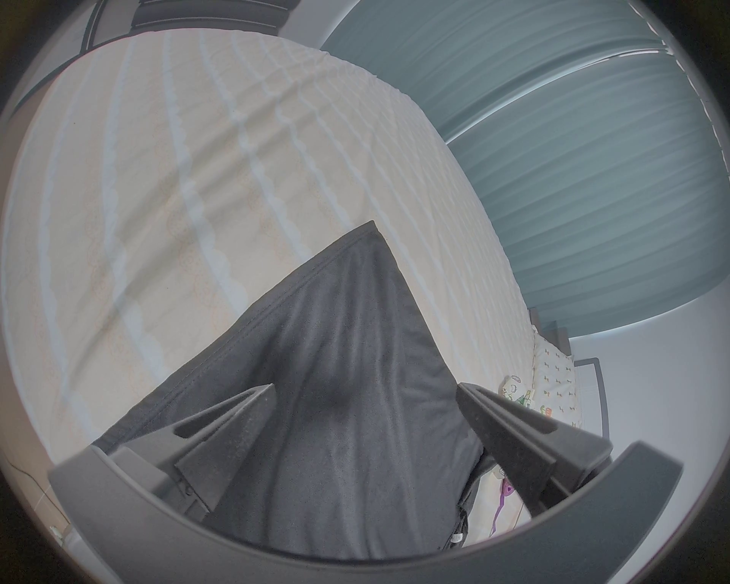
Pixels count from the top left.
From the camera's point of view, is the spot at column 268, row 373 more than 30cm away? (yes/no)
no
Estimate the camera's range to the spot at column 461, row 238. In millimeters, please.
496
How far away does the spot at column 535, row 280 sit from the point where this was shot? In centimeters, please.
119.0
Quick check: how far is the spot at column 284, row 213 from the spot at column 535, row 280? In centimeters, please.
169.6
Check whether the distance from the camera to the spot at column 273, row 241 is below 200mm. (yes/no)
yes
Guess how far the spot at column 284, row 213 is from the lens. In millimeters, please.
185
